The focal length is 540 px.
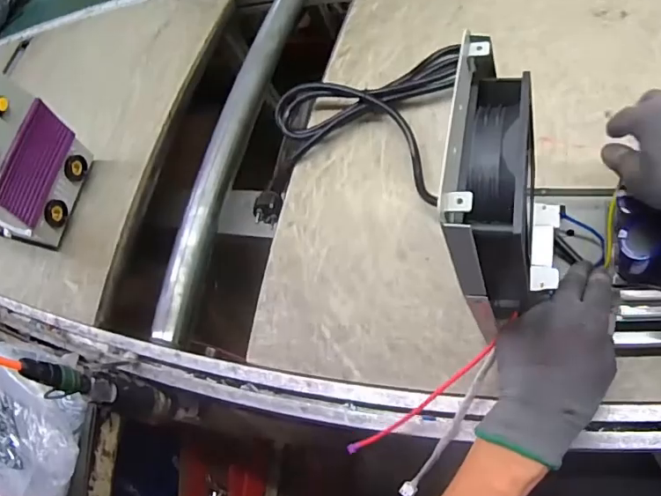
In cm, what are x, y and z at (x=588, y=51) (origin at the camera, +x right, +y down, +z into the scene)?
(28.8, -22.9, 54.2)

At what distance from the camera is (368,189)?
1.916ft

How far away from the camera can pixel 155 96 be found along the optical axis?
2.654 feet

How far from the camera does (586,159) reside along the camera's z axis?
50.0 centimetres

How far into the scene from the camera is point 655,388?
38.0 cm

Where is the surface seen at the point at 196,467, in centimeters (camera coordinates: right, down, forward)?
(-26.4, 37.7, 89.0)

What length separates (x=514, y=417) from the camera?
34.3 cm

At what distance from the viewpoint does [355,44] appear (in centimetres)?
67.7

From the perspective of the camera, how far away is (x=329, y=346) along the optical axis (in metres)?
0.526

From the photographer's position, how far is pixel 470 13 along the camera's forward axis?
626mm

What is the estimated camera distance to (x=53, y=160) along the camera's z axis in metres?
0.697
